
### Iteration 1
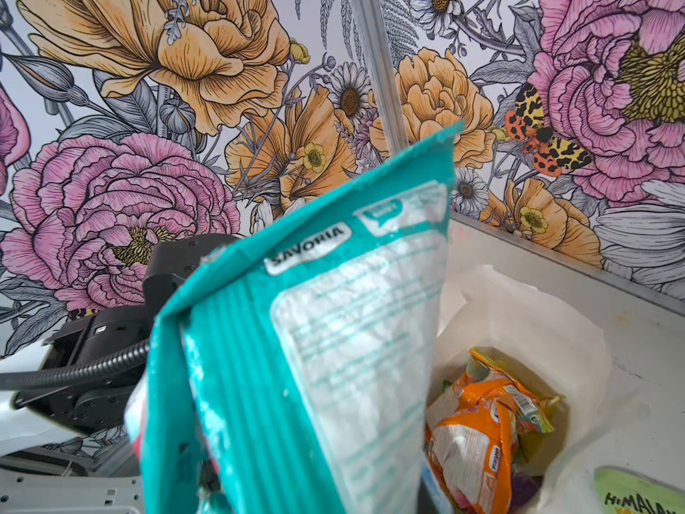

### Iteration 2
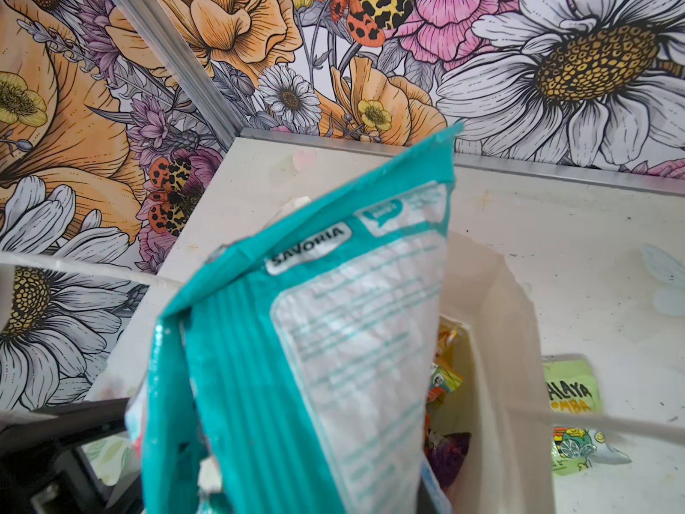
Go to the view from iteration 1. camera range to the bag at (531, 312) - 10.7 in
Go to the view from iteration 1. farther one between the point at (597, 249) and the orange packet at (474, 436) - The point at (597, 249)
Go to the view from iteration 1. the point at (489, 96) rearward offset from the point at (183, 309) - 17.6 in
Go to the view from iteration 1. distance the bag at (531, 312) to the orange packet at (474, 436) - 5.0 in
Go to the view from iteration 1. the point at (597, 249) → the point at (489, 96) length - 13.0 in
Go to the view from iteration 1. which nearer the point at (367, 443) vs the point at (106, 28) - The point at (367, 443)
